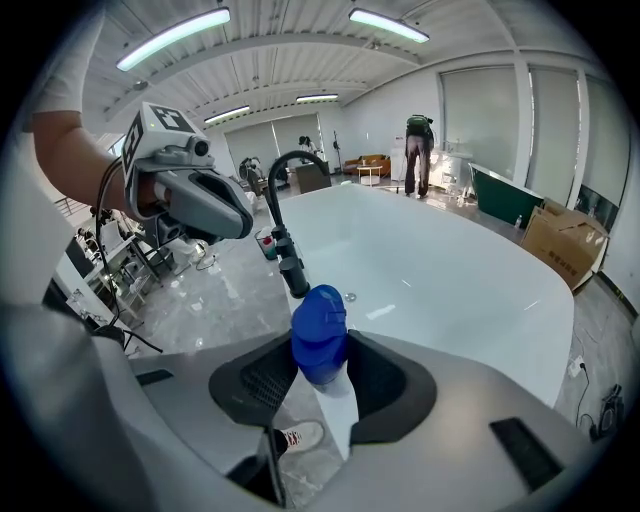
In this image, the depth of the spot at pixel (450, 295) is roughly 0.567 m.
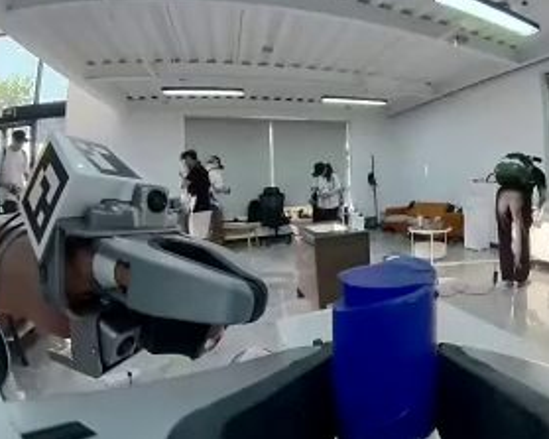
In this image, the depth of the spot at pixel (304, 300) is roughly 3.012 m.
